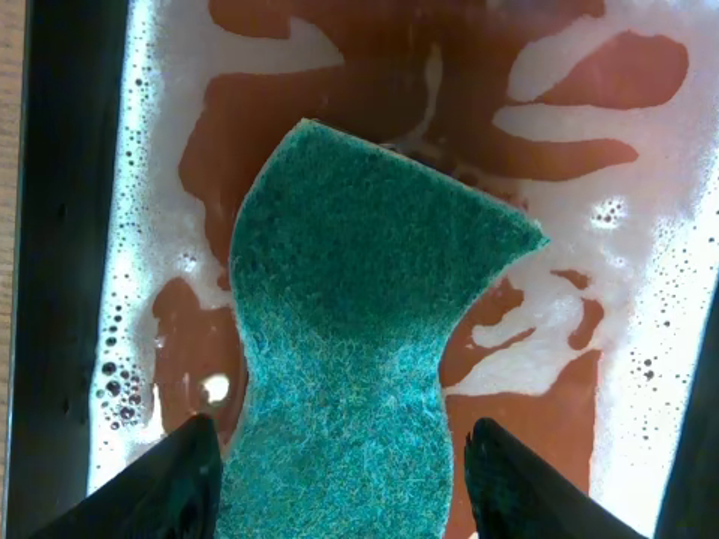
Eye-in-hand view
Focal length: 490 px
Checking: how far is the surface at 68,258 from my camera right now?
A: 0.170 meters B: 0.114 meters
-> B
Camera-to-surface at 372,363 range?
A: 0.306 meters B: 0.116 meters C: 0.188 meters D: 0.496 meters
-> B
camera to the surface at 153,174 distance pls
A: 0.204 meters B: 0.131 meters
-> B
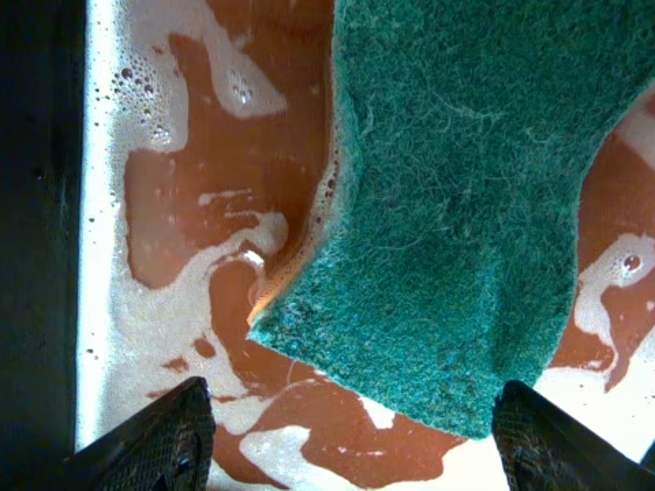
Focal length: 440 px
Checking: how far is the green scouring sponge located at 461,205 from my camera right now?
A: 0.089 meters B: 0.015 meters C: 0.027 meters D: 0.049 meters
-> A
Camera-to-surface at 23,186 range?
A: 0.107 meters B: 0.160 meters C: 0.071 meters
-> A
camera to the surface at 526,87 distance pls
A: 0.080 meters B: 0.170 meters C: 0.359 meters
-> A
